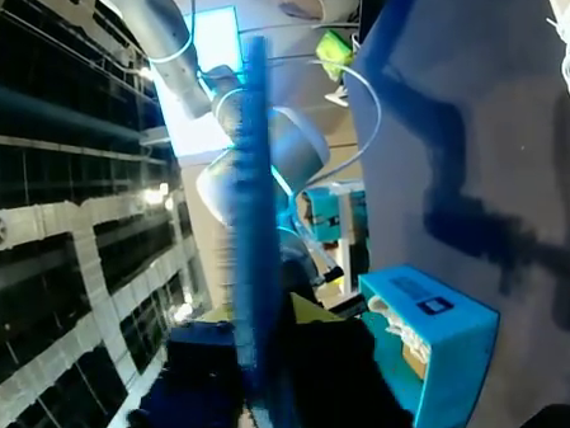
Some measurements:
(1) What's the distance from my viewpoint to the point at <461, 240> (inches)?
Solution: about 16.3 inches
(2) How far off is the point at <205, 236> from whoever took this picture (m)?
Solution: about 2.422 metres
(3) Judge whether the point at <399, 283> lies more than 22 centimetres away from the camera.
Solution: yes
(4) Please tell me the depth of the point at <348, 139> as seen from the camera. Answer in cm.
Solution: about 221.4 centimetres
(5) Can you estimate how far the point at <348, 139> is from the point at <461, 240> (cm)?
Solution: about 194.4 centimetres
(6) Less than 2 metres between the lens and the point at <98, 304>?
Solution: no
